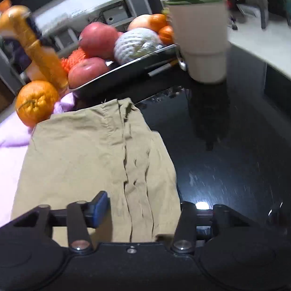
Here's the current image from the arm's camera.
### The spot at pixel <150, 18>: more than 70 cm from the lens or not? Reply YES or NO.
NO.

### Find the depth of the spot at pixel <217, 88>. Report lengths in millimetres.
~254 mm.

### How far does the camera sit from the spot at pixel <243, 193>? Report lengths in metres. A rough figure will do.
~0.15 m.

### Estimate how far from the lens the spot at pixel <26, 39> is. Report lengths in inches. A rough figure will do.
~10 in.

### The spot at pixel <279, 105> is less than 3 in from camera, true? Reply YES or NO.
NO.

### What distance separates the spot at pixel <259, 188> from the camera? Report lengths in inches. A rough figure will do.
~6 in.

